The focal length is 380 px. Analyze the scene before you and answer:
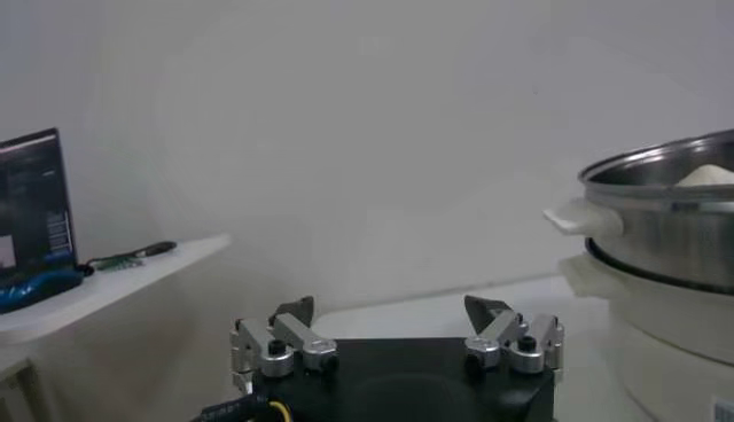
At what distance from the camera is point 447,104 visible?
25.86 inches

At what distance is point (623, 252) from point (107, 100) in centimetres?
91.3

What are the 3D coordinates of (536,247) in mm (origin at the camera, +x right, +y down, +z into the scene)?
(299, 59, 680)

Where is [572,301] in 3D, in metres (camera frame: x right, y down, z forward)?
(0.311, 0.133, 0.576)

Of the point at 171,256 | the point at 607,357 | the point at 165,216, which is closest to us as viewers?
the point at 607,357

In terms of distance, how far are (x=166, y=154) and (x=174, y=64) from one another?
6.90 inches

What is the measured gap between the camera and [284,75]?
2.275 ft

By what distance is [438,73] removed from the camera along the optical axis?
2.131ft

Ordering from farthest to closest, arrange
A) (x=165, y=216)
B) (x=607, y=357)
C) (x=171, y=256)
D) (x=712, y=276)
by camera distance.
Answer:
1. (x=165, y=216)
2. (x=171, y=256)
3. (x=607, y=357)
4. (x=712, y=276)

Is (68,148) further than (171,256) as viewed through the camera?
Yes

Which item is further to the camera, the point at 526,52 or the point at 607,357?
the point at 526,52

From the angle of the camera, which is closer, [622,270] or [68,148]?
[622,270]

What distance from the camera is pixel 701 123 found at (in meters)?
0.597

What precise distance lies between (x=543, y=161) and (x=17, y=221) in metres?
0.941

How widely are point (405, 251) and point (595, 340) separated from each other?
34.3 centimetres

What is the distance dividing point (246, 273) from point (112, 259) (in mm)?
249

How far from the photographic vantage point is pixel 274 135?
719 mm

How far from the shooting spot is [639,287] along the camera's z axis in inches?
11.63

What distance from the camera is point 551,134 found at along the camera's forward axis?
63.8 cm

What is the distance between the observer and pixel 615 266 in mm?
317

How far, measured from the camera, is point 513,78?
63.1cm

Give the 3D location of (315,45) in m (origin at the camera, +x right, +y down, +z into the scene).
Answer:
(-0.098, -0.304, 0.674)

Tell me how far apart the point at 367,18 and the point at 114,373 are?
98.7 centimetres
